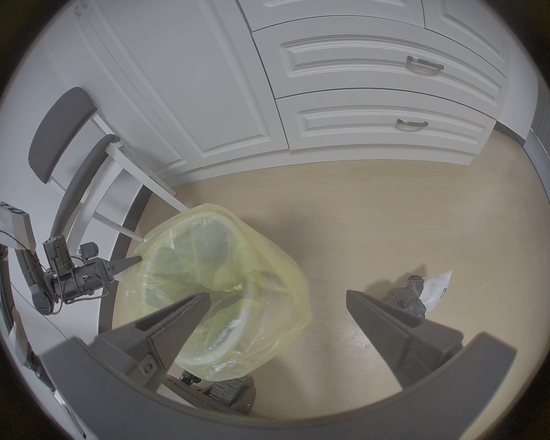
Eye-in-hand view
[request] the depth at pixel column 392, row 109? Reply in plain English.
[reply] The camera is separated from pixel column 392, row 109 by 11.1 in.
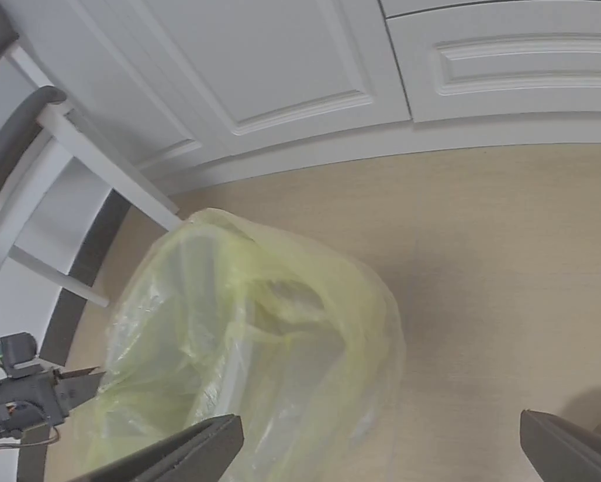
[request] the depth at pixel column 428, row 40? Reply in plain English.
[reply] The camera is separated from pixel column 428, row 40 by 13.9 in.
